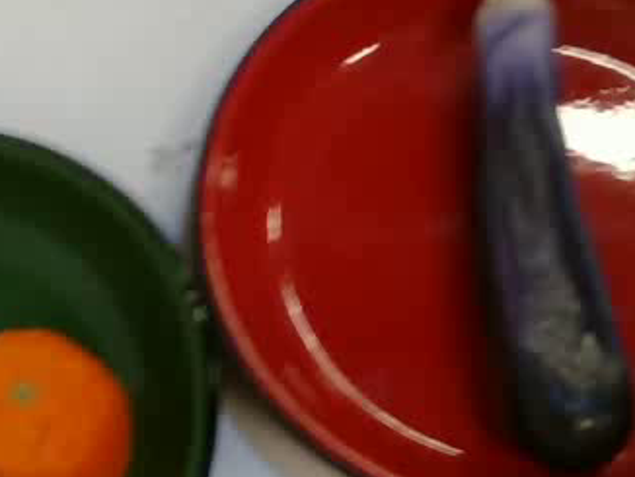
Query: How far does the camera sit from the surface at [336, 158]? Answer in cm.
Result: 46.4cm
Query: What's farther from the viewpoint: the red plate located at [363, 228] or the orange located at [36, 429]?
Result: the red plate
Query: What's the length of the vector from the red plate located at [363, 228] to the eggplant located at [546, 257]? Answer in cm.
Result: 7.5cm
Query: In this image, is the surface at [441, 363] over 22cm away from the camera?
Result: yep
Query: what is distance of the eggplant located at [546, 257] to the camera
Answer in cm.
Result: 40.5cm
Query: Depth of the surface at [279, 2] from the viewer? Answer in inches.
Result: 19.7in
